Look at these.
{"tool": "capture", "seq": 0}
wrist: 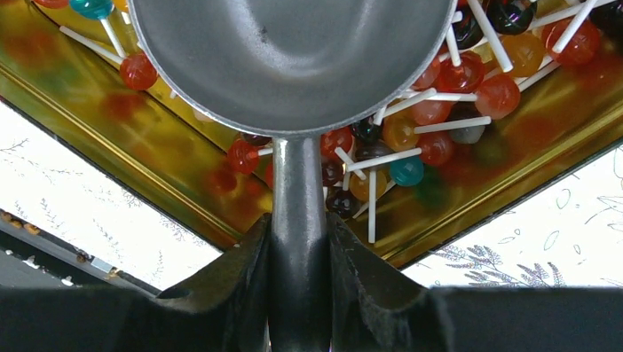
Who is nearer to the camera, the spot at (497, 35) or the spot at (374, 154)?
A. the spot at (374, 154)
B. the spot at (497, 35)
B
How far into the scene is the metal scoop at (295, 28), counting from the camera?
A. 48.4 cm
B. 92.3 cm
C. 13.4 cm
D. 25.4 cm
C
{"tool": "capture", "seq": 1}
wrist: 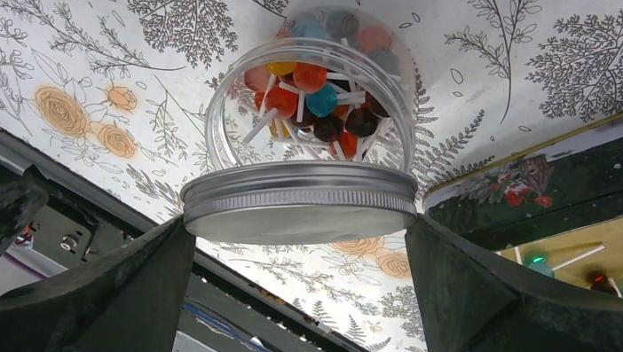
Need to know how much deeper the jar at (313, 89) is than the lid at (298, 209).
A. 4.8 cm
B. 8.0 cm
A
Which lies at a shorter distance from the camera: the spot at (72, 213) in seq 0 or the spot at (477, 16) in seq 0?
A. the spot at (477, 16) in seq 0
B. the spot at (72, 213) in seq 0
A
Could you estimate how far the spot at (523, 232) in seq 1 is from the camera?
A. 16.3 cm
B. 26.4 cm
A
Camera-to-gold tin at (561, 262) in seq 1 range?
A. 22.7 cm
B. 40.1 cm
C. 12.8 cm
A
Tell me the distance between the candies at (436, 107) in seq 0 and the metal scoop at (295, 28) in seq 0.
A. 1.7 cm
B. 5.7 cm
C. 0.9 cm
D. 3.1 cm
B
